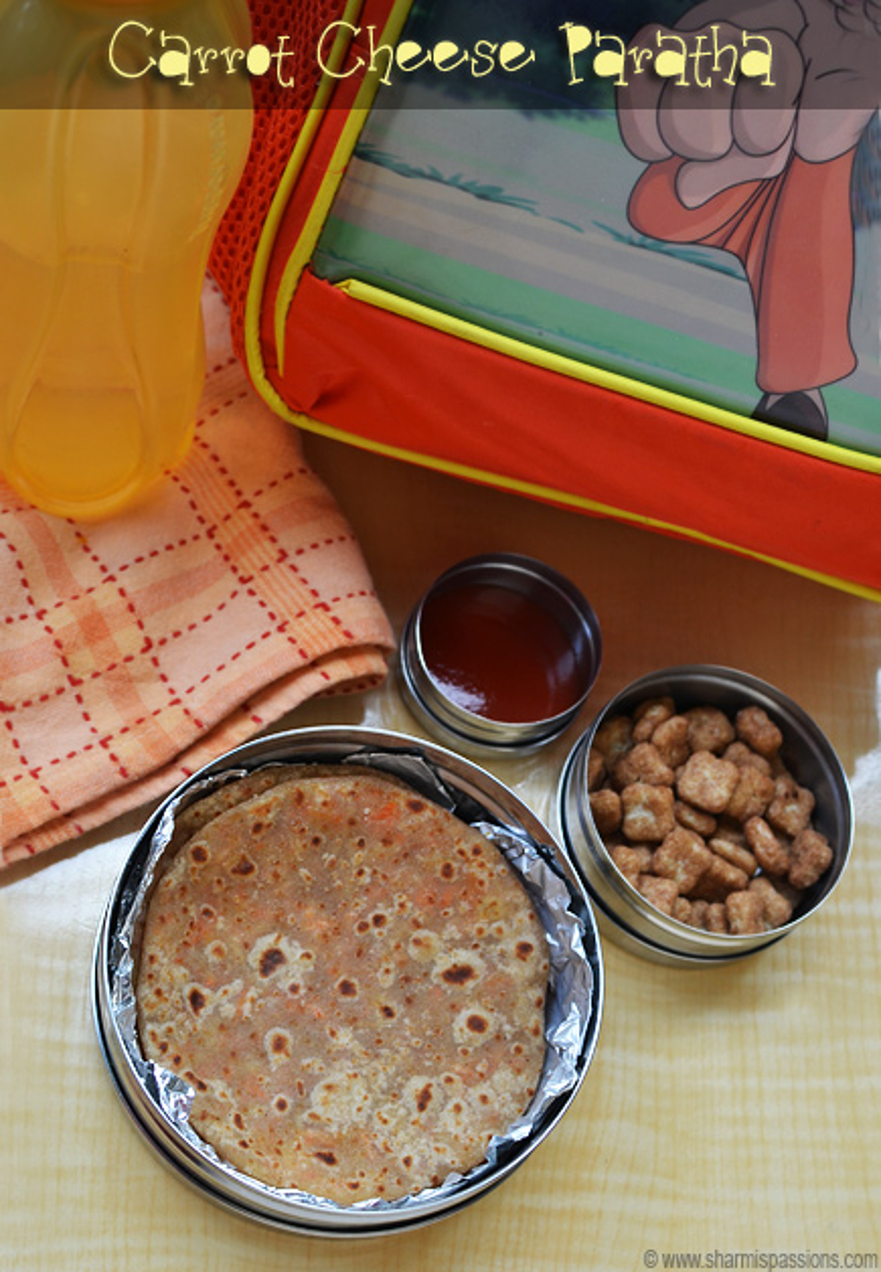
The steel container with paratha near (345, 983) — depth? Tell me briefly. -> The depth of the steel container with paratha near (345, 983) is 51.3 centimeters.
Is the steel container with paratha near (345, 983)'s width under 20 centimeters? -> yes
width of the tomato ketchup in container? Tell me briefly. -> The true width of the tomato ketchup in container is 5.5 centimeters.
